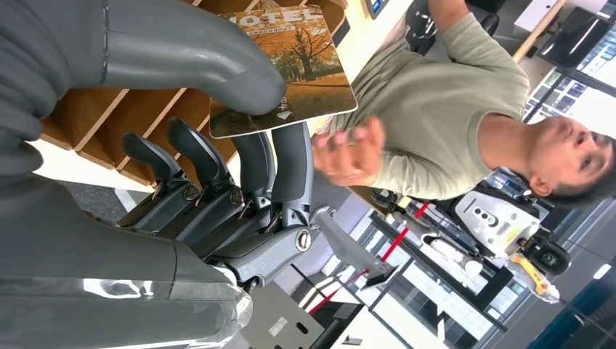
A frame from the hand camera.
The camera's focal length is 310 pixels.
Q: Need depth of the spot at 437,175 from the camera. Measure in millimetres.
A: Approx. 698 mm.
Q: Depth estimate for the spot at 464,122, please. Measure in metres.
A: Approx. 0.683 m.
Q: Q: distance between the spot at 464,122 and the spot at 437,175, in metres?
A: Approx. 0.129 m.
